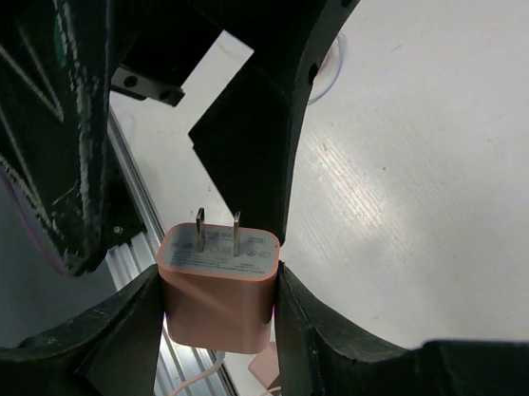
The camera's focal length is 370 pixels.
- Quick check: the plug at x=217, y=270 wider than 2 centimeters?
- yes
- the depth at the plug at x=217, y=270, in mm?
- Maybe 121 millimeters.
